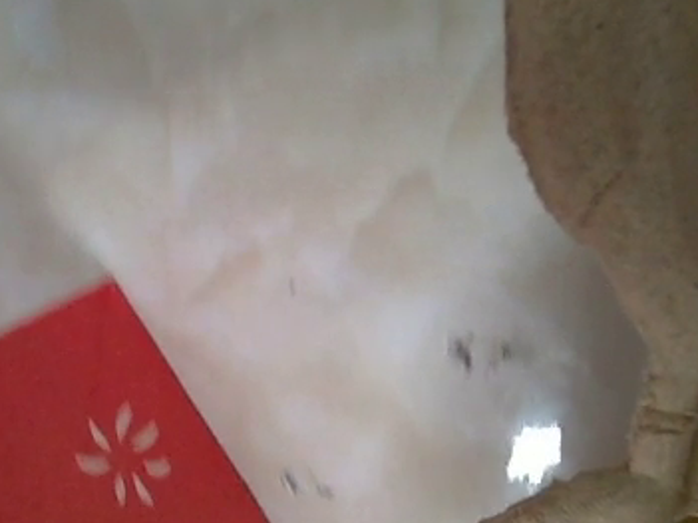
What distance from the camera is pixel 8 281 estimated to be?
182 millimetres

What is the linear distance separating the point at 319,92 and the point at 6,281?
3.99 inches

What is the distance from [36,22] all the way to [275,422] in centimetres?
9.3

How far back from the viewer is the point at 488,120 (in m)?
0.116

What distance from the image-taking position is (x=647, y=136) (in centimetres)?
9.7

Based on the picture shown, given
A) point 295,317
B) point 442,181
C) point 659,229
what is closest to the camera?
point 659,229

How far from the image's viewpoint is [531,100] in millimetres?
102

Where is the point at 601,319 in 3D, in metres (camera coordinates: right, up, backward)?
(0.037, -0.008, -0.120)

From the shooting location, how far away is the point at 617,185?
0.327 feet

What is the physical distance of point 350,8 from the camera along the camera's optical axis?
0.119m

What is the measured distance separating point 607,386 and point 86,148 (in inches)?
4.18

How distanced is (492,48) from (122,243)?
0.283 feet

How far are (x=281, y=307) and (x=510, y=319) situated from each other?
0.141 feet

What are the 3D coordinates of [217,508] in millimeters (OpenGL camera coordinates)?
(-27, -51, -161)

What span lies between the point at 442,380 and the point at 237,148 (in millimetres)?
54

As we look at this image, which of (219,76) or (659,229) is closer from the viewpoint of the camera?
(659,229)

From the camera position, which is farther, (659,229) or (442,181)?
(442,181)

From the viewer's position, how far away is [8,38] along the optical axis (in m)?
0.154

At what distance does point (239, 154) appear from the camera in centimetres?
13.8

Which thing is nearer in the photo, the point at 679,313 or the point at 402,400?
the point at 679,313

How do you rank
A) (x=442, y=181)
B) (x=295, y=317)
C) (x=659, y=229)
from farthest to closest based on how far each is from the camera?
(x=295, y=317)
(x=442, y=181)
(x=659, y=229)

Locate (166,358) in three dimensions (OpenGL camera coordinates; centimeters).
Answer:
(-4.0, -2.1, -16.6)

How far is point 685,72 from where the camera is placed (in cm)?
9.5
